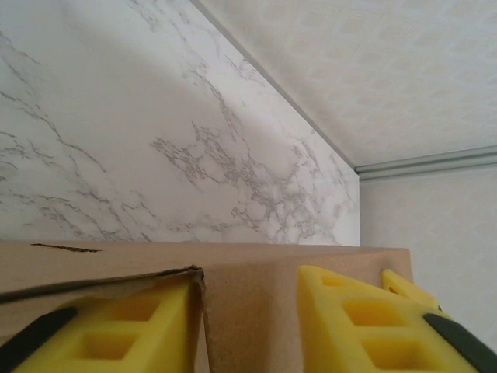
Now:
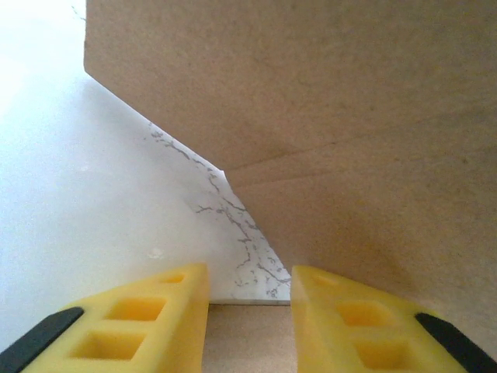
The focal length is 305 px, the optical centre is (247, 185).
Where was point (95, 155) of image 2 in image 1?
out of view
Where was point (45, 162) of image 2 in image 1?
out of view
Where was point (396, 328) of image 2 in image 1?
on the gripper
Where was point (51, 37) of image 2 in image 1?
out of view
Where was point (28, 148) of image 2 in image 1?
out of view
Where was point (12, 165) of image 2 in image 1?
out of view
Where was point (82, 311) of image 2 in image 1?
on the gripper
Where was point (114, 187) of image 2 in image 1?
out of view
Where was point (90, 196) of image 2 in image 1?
out of view
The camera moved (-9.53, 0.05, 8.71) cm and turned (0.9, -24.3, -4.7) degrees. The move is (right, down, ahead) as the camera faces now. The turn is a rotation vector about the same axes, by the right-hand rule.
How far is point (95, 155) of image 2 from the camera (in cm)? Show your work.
Same point in image 1: out of view, so can't triangulate
Estimated depth ≈ 8.2 cm
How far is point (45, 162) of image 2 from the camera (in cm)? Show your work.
Same point in image 1: out of view, so can't triangulate
Estimated depth ≈ 7.7 cm
